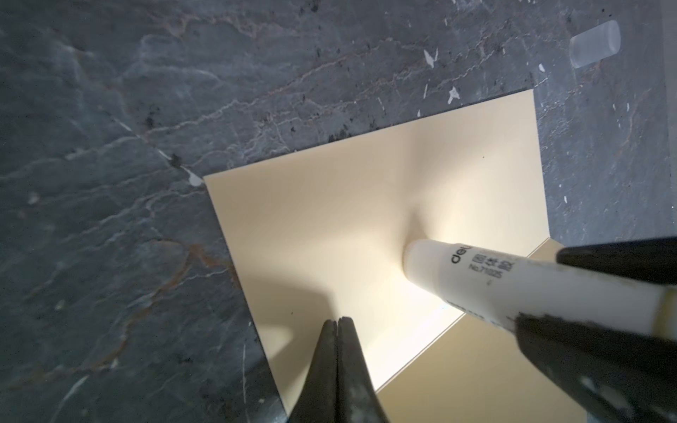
Input: Estimate the distance from the camera to the point at (82, 212).
a. 273 millimeters
b. 67 millimeters
c. 135 millimeters
Output: b
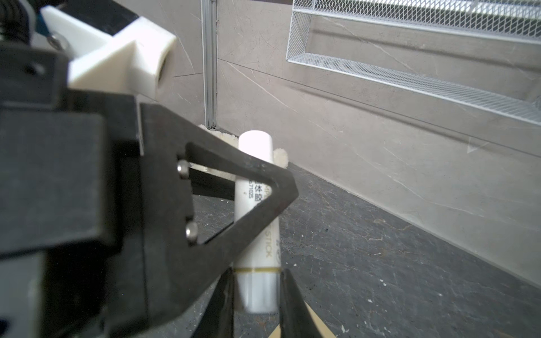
Input: Estimate the distance from the camera to the point at (404, 280).
a. 526 millimeters
b. 370 millimeters
Output: b
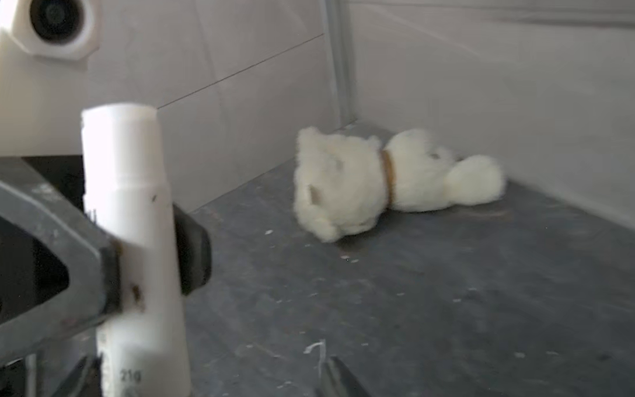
Input: Estimate the distance from the camera to the point at (289, 106).
a. 856 millimeters
b. 1511 millimeters
c. 4702 millimeters
d. 2665 millimeters
Output: a
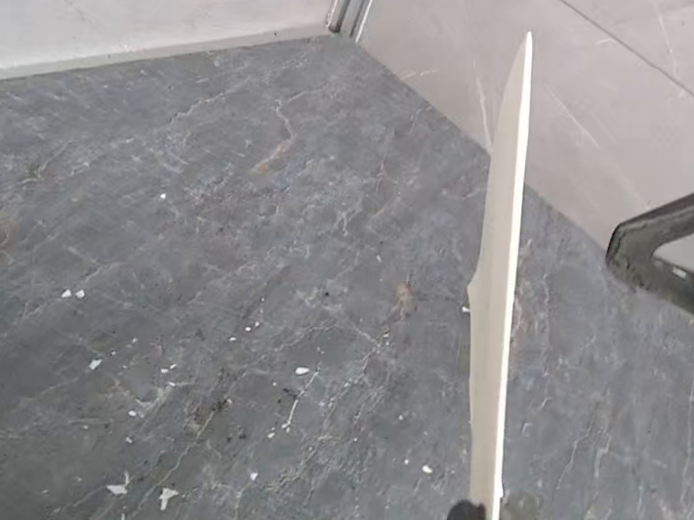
Input: Estimate the distance from the camera to the point at (265, 112).
a. 331 millimeters
b. 674 millimeters
Output: b
